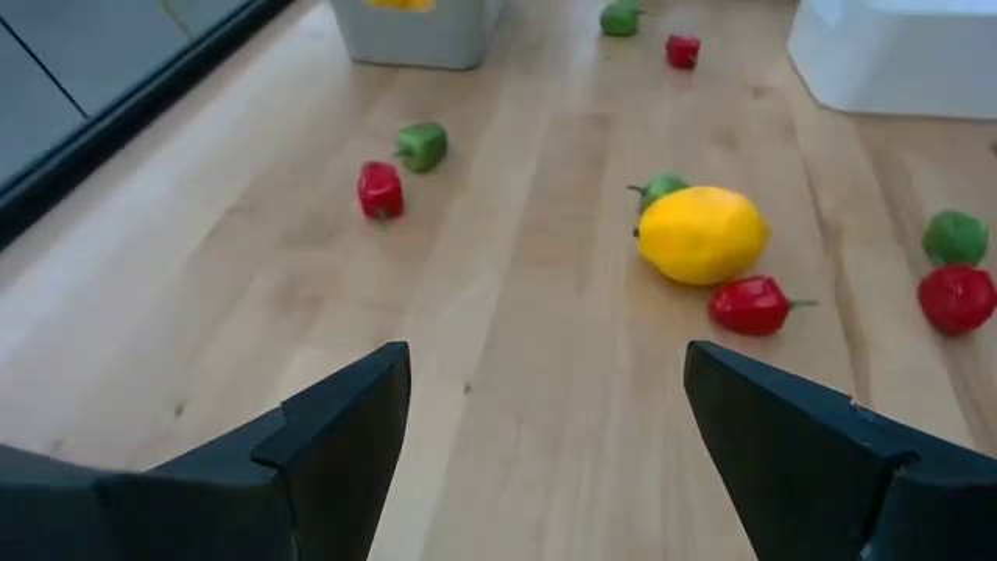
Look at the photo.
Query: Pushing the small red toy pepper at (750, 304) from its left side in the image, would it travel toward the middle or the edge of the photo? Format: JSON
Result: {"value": "the edge"}
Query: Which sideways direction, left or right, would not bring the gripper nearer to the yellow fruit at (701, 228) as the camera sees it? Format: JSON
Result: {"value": "left"}
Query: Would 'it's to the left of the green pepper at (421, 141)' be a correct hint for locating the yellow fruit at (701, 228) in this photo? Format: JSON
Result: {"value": "no"}
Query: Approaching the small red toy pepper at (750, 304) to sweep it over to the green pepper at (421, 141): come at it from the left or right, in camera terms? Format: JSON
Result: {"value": "right"}
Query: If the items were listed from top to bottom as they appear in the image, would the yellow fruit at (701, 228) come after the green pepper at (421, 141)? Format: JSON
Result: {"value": "yes"}
